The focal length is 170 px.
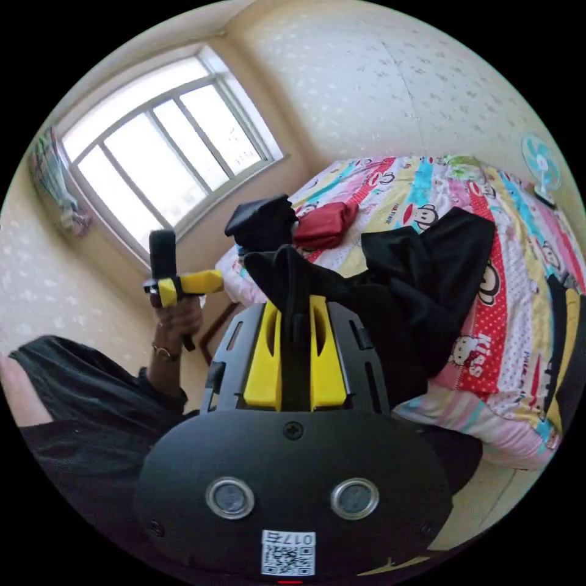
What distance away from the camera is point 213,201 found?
1.271 meters

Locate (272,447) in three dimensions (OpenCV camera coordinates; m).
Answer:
(-0.007, 0.044, 0.040)

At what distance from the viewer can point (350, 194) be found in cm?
81.5

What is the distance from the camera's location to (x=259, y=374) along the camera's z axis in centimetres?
6.8

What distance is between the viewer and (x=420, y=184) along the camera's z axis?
2.015 ft

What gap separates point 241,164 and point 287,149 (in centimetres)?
49.5

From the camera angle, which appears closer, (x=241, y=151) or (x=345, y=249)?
(x=345, y=249)

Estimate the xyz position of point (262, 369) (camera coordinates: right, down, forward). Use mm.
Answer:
(-14, 30, 70)

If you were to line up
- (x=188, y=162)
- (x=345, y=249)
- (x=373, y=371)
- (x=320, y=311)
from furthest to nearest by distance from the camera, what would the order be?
(x=188, y=162) → (x=345, y=249) → (x=320, y=311) → (x=373, y=371)

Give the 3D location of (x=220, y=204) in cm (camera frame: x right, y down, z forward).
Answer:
(-62.7, -81.2, 124.4)

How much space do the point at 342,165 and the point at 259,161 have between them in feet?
2.830

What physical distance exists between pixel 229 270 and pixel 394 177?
3.582ft

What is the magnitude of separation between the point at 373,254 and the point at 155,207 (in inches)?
63.36

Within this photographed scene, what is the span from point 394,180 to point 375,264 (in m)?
0.716

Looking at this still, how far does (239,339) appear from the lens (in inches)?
3.26

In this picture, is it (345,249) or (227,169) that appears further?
(227,169)

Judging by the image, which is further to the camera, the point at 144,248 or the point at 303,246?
the point at 144,248

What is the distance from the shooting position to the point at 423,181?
0.620m

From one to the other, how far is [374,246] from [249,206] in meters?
0.557

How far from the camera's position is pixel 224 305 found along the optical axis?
4.996ft

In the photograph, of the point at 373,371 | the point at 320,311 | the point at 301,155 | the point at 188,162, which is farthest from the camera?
the point at 301,155

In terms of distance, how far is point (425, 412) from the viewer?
0.792ft

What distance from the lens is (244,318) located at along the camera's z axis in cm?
9.5
